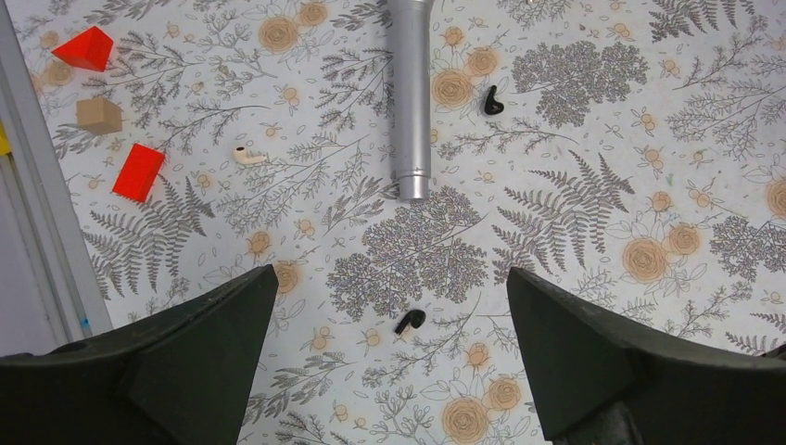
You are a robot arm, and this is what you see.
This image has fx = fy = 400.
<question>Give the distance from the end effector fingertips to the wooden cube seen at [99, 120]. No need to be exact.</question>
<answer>Roughly 36 cm.</answer>
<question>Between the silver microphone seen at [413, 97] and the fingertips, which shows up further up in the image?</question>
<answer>In the image, the silver microphone seen at [413, 97] appears further up.</answer>
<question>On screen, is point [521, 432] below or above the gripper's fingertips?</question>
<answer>In the frame, point [521, 432] is below the gripper's fingertips.</answer>
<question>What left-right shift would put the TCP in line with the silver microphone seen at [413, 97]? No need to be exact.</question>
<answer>Estimate: 2 cm to the right.</answer>
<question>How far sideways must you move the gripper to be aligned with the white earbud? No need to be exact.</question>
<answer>It comes to 14 cm to the left.</answer>
